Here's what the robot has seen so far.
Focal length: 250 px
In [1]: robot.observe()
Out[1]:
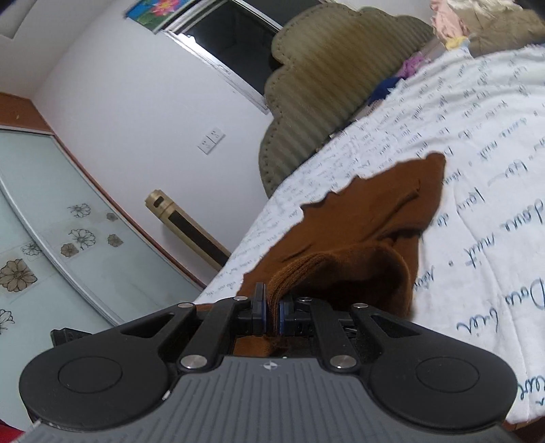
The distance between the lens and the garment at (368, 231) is 0.323 meters.
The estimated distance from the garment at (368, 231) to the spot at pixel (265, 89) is 1.462 meters.
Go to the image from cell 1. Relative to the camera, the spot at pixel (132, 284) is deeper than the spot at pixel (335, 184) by 0.497 meters.
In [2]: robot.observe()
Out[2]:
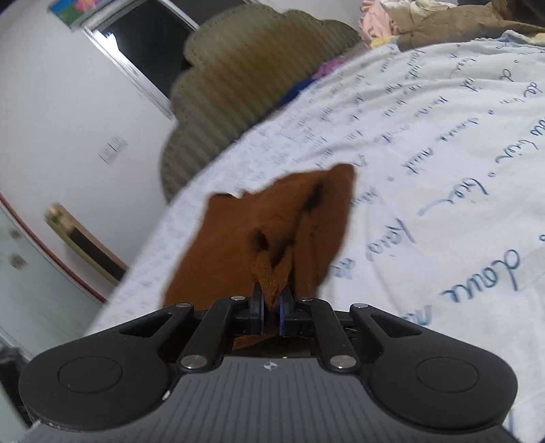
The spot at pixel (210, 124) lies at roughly 1.399 meters from the camera.
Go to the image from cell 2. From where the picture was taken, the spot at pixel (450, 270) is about 0.114 meters away.
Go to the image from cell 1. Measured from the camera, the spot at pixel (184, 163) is 1.551 meters away.
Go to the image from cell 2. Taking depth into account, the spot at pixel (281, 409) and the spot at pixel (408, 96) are 0.353 meters apart.
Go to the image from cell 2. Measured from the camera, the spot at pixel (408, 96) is 0.262 meters away.
